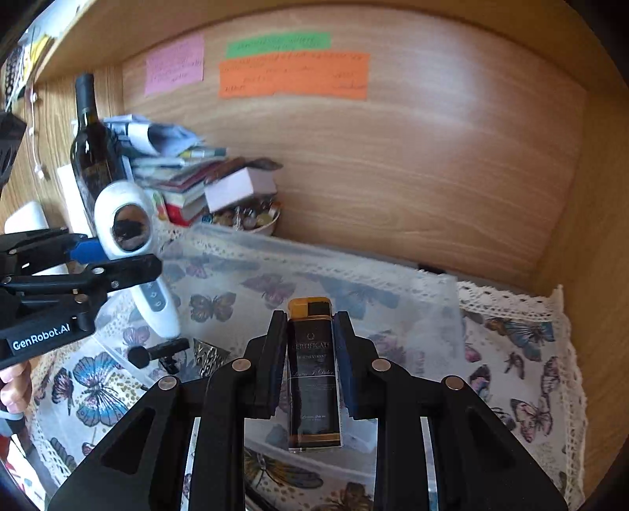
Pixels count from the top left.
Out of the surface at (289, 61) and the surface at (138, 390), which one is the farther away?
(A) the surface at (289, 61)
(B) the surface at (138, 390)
A
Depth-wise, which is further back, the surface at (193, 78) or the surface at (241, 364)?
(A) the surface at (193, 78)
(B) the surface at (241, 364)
A
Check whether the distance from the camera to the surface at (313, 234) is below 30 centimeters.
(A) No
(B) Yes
A
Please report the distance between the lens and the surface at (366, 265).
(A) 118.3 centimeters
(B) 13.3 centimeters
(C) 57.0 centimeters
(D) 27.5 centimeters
D
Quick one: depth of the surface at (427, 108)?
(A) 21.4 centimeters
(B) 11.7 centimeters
A
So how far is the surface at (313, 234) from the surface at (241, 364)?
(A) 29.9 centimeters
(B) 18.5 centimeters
A
